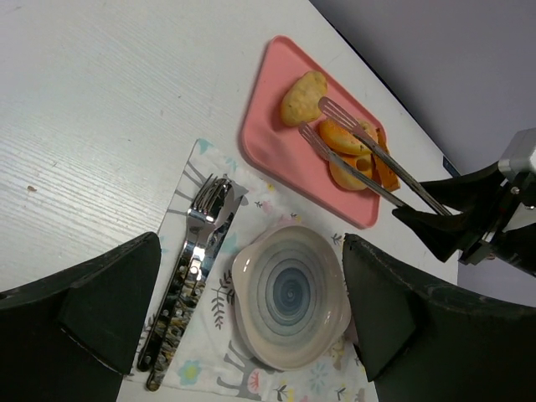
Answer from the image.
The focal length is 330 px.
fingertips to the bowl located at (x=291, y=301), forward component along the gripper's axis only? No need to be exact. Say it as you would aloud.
Ten centimetres.

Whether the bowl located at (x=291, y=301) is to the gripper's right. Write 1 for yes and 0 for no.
1

